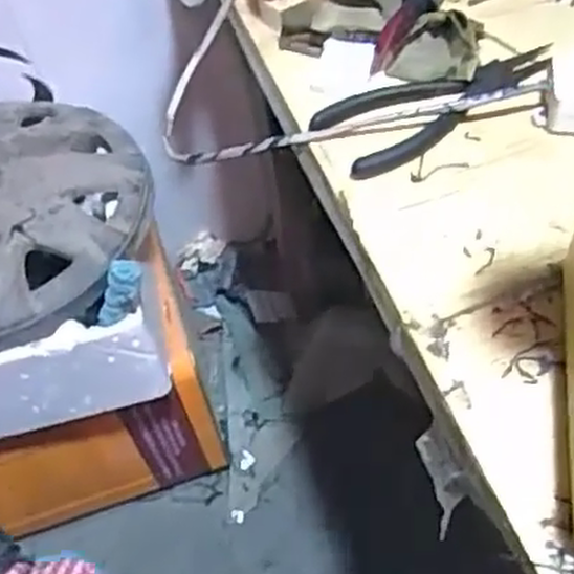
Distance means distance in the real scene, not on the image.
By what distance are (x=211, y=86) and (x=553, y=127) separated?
38.1 centimetres

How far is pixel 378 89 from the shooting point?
1.881 ft

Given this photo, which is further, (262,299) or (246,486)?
(262,299)

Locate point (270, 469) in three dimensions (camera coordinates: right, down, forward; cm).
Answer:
(-1.8, 21.2, 94.9)

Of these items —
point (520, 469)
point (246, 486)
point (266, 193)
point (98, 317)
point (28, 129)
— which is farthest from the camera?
point (266, 193)

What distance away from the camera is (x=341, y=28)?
59.1cm

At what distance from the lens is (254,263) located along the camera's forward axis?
1124 mm

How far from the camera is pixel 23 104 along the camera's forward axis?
2.685ft

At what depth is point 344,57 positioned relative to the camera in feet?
1.963

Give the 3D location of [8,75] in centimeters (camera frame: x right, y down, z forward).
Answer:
(-27.7, -21.1, 82.0)

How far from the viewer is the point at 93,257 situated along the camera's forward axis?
672mm

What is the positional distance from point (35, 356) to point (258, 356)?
413mm

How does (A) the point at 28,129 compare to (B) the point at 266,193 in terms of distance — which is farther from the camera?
(B) the point at 266,193

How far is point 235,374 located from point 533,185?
0.567 m

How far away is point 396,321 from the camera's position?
0.462 metres

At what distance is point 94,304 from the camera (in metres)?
0.662

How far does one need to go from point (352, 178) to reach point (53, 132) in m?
0.364

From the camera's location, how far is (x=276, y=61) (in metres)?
0.625

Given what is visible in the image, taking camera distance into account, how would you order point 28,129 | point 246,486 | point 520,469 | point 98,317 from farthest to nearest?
point 246,486 → point 28,129 → point 98,317 → point 520,469

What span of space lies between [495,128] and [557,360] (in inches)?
7.51

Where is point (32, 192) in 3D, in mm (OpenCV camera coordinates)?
(-215, -81, 697)

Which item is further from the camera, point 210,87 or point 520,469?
point 210,87

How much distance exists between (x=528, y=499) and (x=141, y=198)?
444mm
